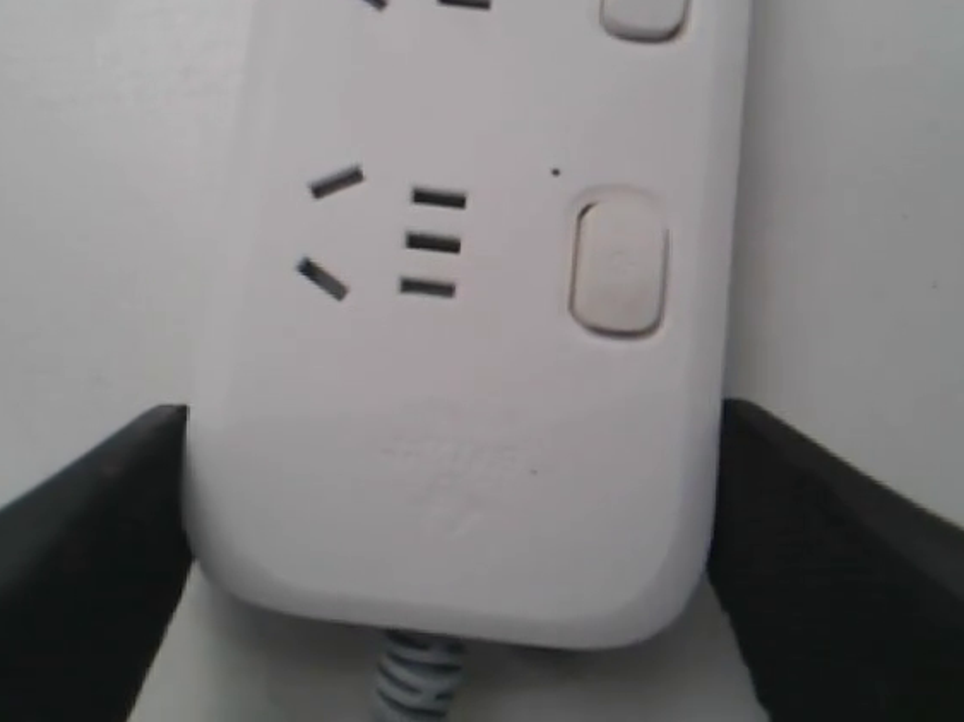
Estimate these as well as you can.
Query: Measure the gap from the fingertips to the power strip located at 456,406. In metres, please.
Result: 0.019
